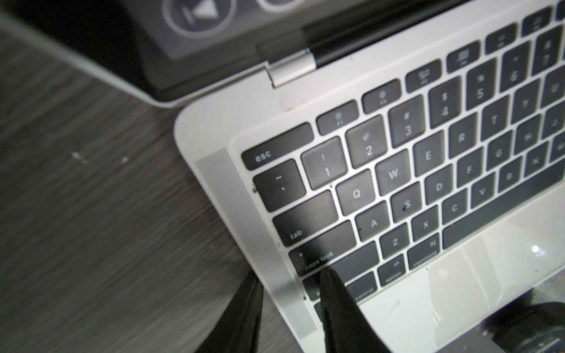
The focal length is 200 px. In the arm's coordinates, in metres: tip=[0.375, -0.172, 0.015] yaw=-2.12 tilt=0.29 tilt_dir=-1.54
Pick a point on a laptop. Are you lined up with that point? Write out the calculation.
Laptop: at (369, 131)
Going straight down, the gripper lands at: (287, 281)
Gap right in the image ≈ 0.031 m
Gap up in the image ≈ 0.067 m
Image right, in the arm's axes = (cos(yaw), sin(yaw)) = (cos(-2.12), sin(-2.12)) = (-0.522, -0.853)
Image up, in the arm's axes = (-sin(yaw), cos(yaw)) = (0.853, -0.522)
Move = gap right × image right + gap up × image up = 0.031 × (-0.522, -0.853) + 0.067 × (0.853, -0.522) = (0.041, -0.061) m
New position = tip + move = (0.375, -0.172) + (0.041, -0.061) = (0.416, -0.233) m
Length of the move = √(0.041² + (-0.061)²) = 0.073 m
Lined up (within 0.02 m)? 0.073 ≥ 0.02, so no
